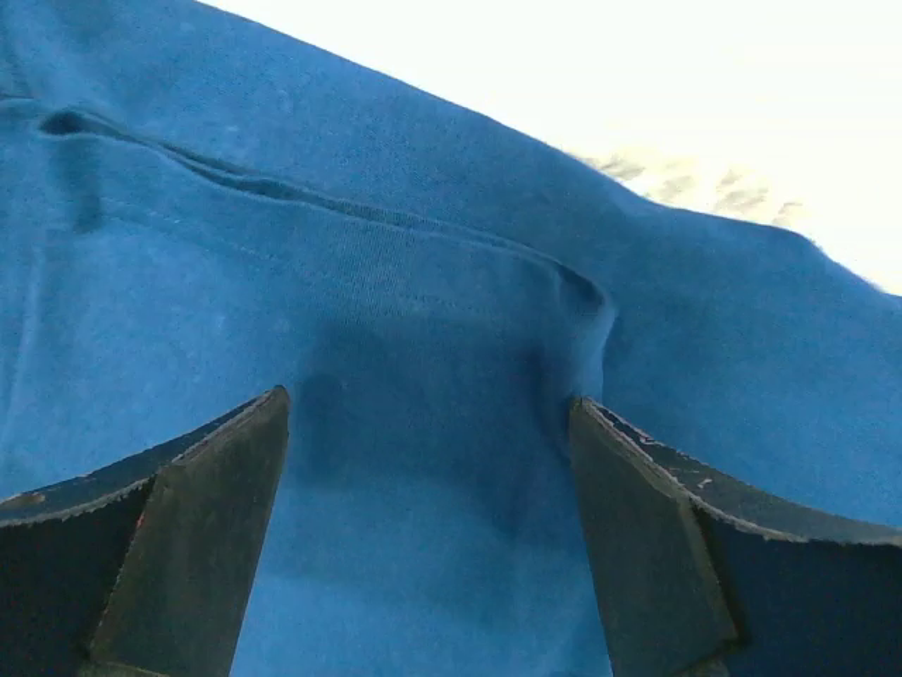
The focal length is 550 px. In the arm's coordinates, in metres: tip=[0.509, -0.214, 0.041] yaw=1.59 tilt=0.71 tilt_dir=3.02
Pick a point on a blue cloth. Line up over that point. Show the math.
Blue cloth: pixel (240, 212)
Where the gripper would land: (424, 396)
Error right in the picture ≈ -0.047 m
Error up in the picture ≈ 0.052 m
Picture right, in the arm's axes = (cos(yaw), sin(yaw)) = (cos(1.59), sin(1.59)) = (-0.019, 1.000)
Picture up, in the arm's axes = (-sin(yaw), cos(yaw)) = (-1.000, -0.019)
Move = error right · picture right + error up · picture up = -0.047 · (-0.019, 1.000) + 0.052 · (-1.000, -0.019) = (-0.051, -0.048) m
New position = tip + move = (0.509, -0.214) + (-0.051, -0.048) = (0.458, -0.262) m
Length of the move = √((-0.051)² + (-0.048)²) = 0.070 m
Lined up before the move (within 0.02 m)? 0.070 ≥ 0.02, so no
